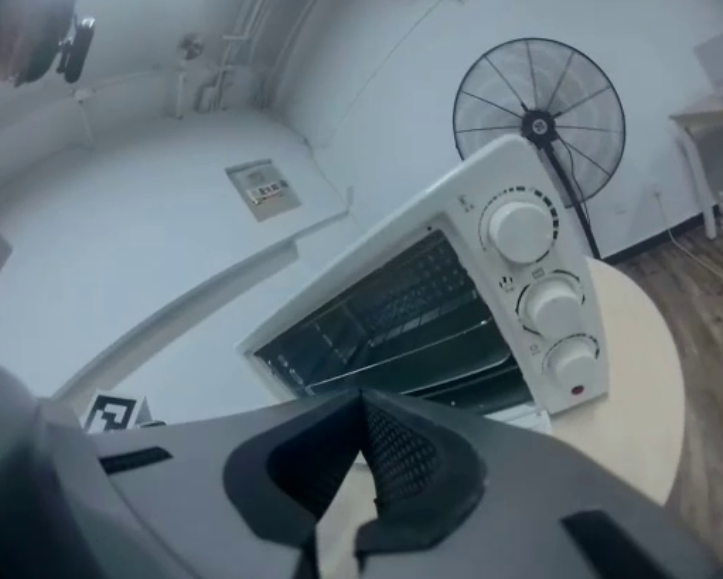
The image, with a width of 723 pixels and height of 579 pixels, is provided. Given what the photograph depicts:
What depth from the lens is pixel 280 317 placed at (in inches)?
9.13

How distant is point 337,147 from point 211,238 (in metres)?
1.34

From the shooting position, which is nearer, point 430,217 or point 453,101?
point 430,217

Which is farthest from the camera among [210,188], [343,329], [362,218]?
[362,218]

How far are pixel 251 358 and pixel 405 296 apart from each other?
0.32m

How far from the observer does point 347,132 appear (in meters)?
1.62

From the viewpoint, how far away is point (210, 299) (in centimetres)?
124.9

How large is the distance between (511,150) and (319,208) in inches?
73.58

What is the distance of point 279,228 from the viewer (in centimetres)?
153.2

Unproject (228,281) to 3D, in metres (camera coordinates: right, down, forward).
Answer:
(-0.921, -0.058, 1.347)

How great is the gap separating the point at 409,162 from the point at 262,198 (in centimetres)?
118.2

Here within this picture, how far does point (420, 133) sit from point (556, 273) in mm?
1650

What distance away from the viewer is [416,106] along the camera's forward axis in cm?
121.0

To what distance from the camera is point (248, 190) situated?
149.0 cm

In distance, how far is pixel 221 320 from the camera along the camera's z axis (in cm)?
125.1

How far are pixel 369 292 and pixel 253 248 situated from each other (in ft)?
3.97

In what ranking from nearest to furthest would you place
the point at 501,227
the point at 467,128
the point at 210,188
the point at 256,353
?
the point at 501,227
the point at 256,353
the point at 467,128
the point at 210,188

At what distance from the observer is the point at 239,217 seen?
1.38 m

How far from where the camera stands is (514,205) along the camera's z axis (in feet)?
0.35

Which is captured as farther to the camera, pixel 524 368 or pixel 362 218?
pixel 362 218

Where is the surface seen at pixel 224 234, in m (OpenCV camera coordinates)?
(-0.929, -0.372, 1.283)

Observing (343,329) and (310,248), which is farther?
(310,248)

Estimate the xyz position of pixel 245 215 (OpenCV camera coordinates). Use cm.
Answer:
(-84.7, -53.6, 140.7)
